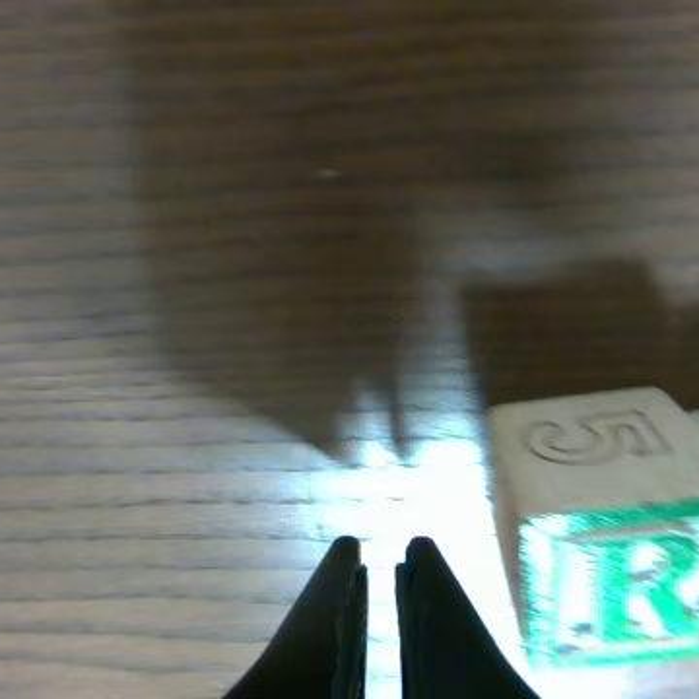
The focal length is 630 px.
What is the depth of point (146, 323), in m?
0.10
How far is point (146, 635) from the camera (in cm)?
12.7
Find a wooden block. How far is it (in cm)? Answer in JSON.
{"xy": [630, 494], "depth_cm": 8.2}
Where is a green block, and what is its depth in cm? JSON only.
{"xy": [633, 571], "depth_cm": 8.3}
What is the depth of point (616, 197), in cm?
9.4
